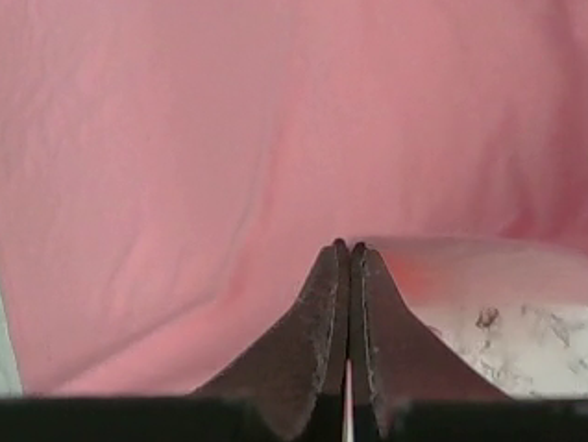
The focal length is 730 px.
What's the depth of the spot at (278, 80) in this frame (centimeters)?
~38.9 centimeters
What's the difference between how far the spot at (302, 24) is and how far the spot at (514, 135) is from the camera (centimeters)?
~7.9 centimeters
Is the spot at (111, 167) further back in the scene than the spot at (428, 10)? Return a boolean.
true
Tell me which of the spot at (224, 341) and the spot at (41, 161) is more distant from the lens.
the spot at (41, 161)
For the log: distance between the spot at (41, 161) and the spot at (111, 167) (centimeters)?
~10.4 centimeters
